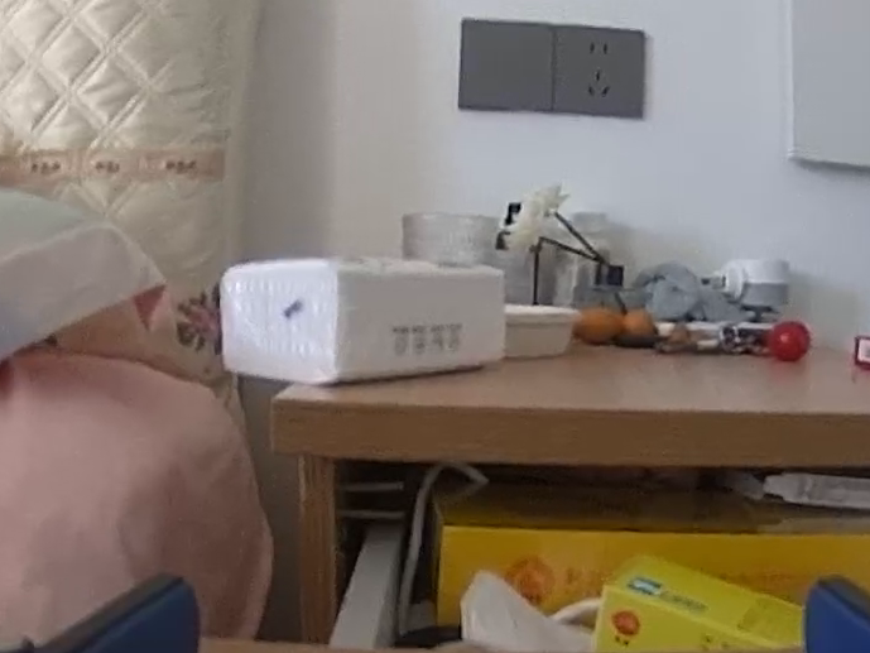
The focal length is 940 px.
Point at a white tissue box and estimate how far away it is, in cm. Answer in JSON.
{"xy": [363, 317], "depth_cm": 44.4}
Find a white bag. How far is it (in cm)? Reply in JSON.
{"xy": [514, 617], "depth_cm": 37.2}
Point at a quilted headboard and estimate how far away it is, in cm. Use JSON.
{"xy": [53, 8], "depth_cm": 65.9}
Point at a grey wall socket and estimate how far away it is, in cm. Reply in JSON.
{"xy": [537, 67], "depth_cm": 83.6}
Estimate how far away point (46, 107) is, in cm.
66.2
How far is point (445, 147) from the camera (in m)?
0.84
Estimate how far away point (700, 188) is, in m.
0.86
